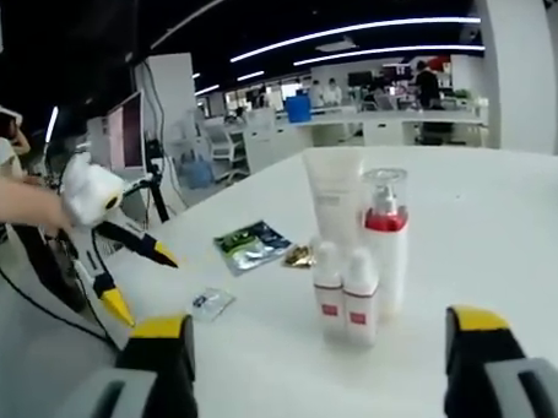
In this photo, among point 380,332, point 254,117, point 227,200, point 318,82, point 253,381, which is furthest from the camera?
point 318,82

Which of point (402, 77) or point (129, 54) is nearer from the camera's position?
point (129, 54)

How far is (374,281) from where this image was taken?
200mm

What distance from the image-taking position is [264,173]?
0.975 m

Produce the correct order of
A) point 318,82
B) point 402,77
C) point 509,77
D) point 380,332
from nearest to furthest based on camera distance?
point 380,332, point 509,77, point 402,77, point 318,82

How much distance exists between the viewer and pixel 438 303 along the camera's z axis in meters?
0.250

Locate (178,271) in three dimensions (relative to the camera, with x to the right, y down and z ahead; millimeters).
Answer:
(-187, 114, 439)

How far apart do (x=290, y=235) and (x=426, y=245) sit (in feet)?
0.813

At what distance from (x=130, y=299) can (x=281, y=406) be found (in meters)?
0.320

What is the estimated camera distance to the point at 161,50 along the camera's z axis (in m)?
3.811

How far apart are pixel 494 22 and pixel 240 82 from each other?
483.9cm

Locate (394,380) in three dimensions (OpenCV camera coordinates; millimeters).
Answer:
(99, 163, 182)

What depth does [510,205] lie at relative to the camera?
0.388 m

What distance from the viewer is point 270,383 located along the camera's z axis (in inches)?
8.43

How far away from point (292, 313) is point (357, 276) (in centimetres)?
13.8

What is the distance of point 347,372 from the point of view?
207 millimetres

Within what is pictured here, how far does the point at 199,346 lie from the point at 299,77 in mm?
5509

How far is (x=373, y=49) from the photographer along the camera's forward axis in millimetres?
4271

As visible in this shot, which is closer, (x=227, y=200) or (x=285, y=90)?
(x=227, y=200)

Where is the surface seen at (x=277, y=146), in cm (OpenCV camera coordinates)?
(-2.4, -72.3, 293.1)

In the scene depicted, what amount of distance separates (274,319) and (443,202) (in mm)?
428

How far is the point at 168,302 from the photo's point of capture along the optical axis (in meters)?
0.362

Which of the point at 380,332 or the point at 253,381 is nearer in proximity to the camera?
the point at 253,381
